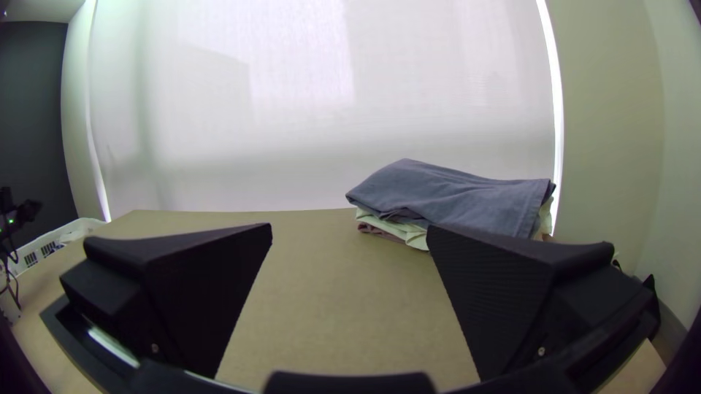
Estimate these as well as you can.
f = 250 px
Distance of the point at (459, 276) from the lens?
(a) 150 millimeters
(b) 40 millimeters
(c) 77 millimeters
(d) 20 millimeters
c
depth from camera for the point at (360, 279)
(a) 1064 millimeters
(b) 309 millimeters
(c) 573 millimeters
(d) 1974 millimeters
b
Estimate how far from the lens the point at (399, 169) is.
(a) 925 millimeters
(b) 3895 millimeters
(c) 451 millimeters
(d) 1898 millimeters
c
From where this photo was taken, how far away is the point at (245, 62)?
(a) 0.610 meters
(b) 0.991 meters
a
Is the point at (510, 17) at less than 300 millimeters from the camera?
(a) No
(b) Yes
a
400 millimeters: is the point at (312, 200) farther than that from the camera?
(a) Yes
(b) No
a
